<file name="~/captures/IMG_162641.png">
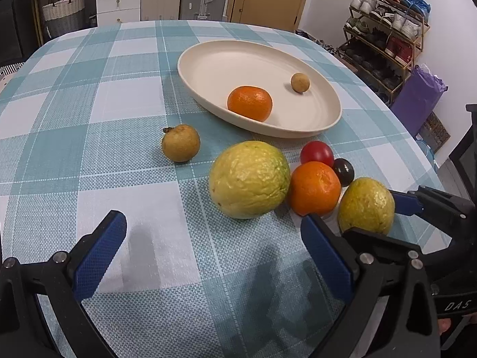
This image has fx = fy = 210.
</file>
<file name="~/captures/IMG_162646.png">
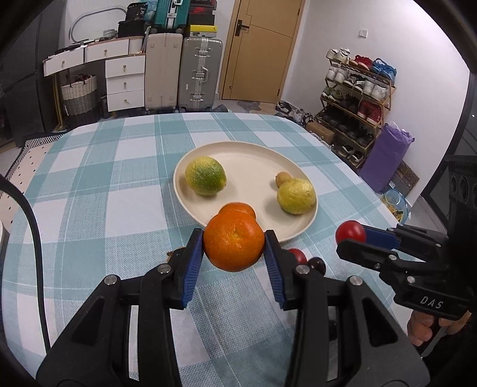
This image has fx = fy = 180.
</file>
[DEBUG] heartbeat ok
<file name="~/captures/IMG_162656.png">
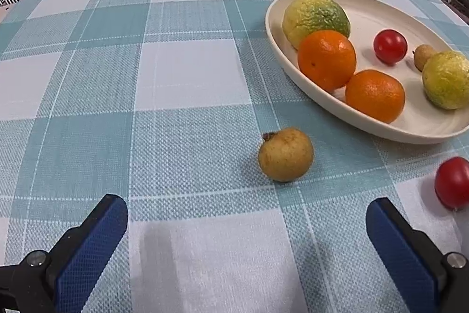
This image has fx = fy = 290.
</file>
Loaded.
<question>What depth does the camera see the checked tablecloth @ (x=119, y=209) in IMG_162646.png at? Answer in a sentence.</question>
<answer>I'd estimate 0.249 meters.</answer>
